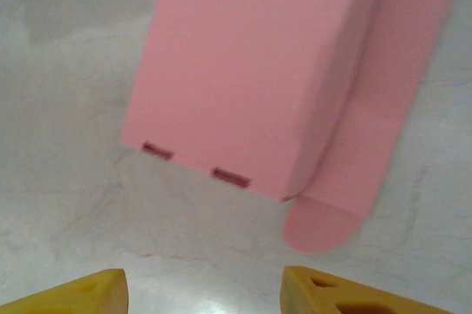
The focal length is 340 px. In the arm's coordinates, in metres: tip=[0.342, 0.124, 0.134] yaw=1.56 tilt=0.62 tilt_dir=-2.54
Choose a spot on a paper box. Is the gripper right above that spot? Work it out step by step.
Paper box: at (254, 61)
Going straight down, the gripper lands at: (279, 221)
Error right in the image ~ -0.003 m
Error up in the image ~ 0.084 m
Image right, in the arm's axes = (cos(yaw), sin(yaw)) = (cos(1.56), sin(1.56)) = (0.011, 1.000)
Image up, in the arm's axes = (-sin(yaw), cos(yaw)) = (-1.000, 0.011)
Move = error right * image right + error up * image up = -0.003 * (0.011, 1.000) + 0.084 * (-1.000, 0.011) = (-0.084, -0.002) m
Target = tip + move = (0.342, 0.124) + (-0.084, -0.002) = (0.258, 0.122) m
Length of the move = sqrt((-0.084)**2 + (-0.002)**2) = 0.084 m
Lined up (within 0.02 m)? 0.084 >= 0.02, so no
